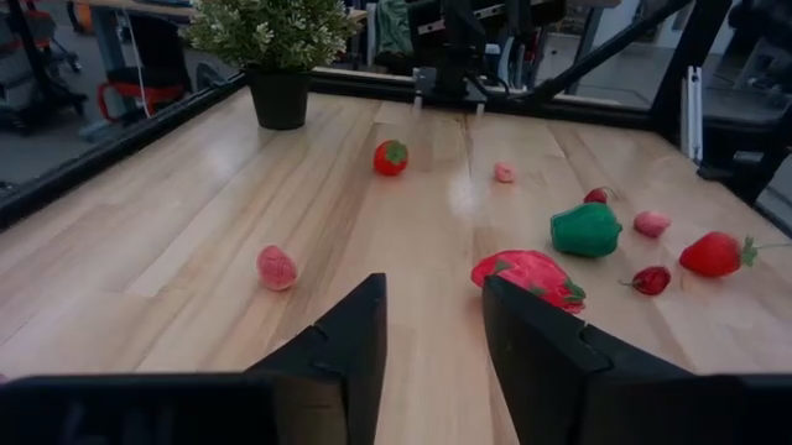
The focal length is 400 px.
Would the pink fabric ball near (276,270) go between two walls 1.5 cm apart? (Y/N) N
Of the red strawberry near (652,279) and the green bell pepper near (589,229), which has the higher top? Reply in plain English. The one that's taller is the green bell pepper.
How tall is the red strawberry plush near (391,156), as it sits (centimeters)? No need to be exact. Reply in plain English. The red strawberry plush near (391,156) rises 3 cm from the table.
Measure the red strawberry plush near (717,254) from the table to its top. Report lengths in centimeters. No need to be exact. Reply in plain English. The red strawberry plush near (717,254) rises 3 cm from the table.
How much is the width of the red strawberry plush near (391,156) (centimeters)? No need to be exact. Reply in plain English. The estimated width of the red strawberry plush near (391,156) is 4 cm.
